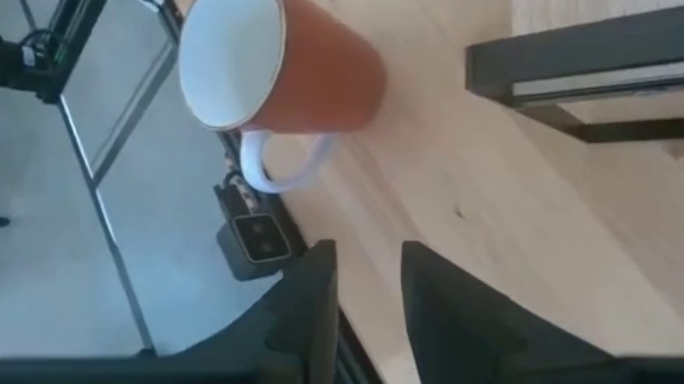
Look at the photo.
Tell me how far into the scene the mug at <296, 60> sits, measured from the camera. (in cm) About 24.2 centimetres.
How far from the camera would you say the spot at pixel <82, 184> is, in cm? The depth is 261.3 centimetres.
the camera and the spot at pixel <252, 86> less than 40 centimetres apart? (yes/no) Yes.
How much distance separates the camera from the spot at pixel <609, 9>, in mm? Its depth is about 125 millimetres.
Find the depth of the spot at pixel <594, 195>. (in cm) Looks like 25.5 centimetres.
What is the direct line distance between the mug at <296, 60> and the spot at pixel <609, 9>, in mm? Around 155 millimetres, point to point.
